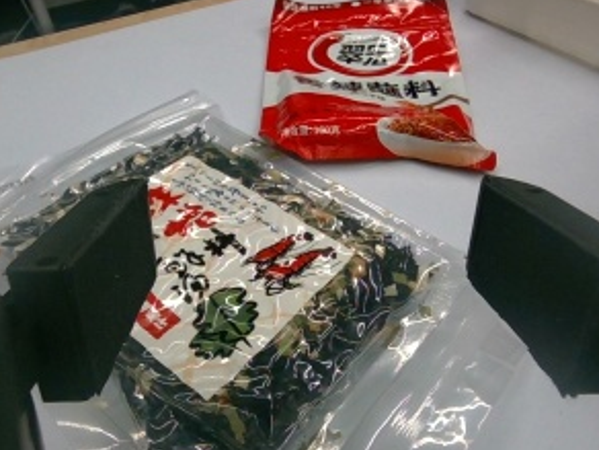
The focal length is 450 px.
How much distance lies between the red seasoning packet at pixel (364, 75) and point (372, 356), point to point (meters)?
0.25 m.
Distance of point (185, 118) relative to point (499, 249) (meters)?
0.25 m.
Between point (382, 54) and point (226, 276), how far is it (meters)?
0.26 m.
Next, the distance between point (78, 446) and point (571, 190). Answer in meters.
0.29 m.
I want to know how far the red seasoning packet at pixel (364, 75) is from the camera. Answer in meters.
0.36 m.
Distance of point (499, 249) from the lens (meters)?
0.10 m.
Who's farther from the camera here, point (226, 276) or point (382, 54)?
Point (382, 54).
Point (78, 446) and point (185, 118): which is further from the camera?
Point (185, 118).
